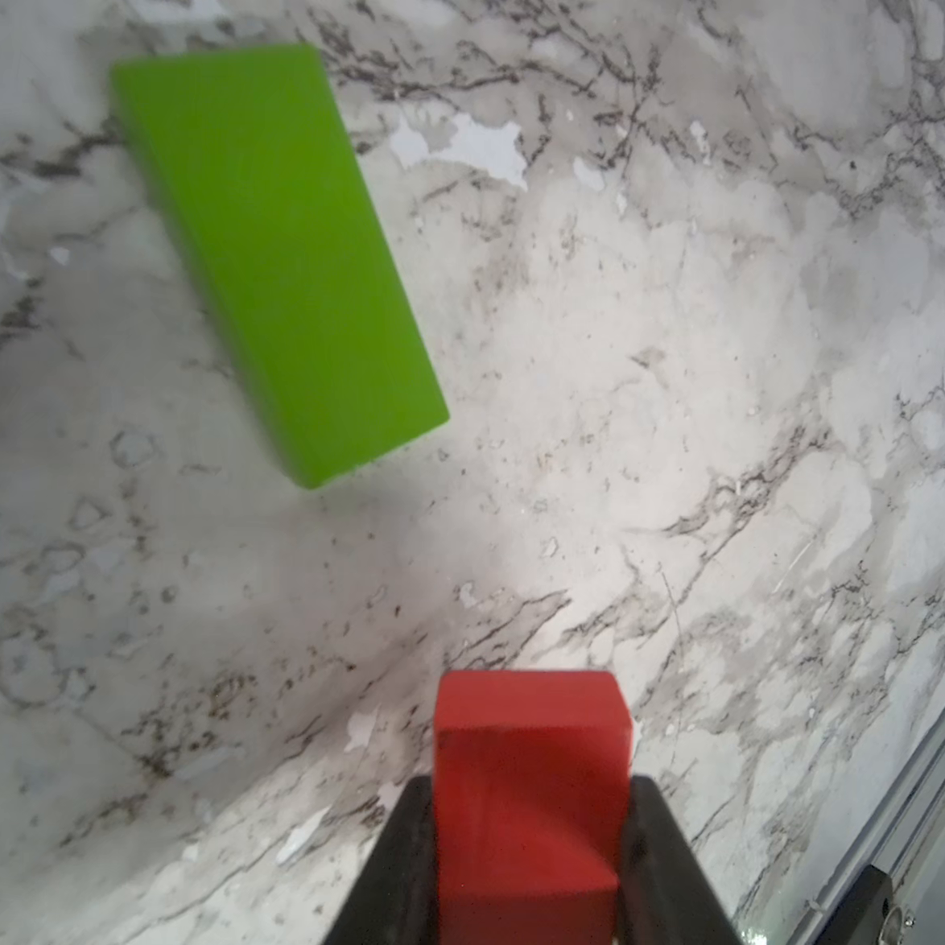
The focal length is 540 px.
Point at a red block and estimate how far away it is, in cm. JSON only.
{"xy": [530, 782], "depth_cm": 7.6}
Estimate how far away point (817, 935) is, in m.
0.268
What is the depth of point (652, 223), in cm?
15.9
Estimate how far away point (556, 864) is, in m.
0.078
